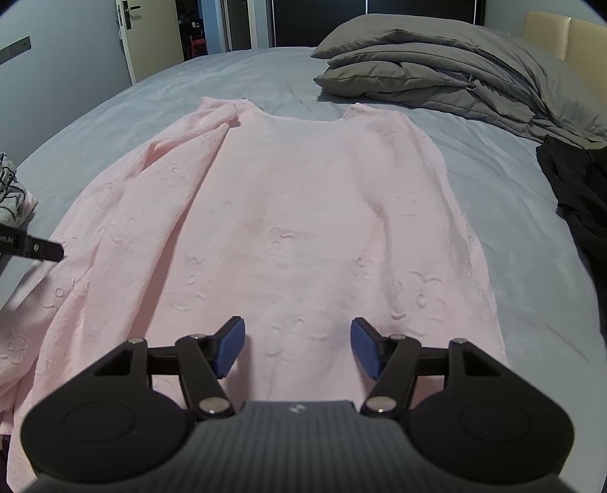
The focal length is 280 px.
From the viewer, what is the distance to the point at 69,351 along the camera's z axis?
0.138m

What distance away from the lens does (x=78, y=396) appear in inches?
1.84

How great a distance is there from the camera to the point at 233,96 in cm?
54.2

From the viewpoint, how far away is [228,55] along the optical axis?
3.785ft

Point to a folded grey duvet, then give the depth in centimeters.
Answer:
[436, 68], 45.5 centimeters

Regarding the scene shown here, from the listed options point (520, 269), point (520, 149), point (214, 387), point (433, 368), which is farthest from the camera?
point (520, 149)

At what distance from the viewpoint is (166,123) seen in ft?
1.525

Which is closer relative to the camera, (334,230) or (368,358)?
(368,358)

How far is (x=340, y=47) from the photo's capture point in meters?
0.516

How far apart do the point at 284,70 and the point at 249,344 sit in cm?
82.8

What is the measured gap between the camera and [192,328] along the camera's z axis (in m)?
0.163

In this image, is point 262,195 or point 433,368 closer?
point 433,368

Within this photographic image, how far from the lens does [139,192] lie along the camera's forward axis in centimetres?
22.9

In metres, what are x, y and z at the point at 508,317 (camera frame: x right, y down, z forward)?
(0.166, 0.049, 0.175)

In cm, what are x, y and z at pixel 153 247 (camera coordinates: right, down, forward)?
(-10.8, -0.6, 19.0)

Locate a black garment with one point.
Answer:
[581, 197]

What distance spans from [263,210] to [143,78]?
7.629 feet

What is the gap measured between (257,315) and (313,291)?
3.7cm

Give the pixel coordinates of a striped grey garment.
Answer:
(10,190)

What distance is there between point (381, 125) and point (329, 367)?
0.295 m
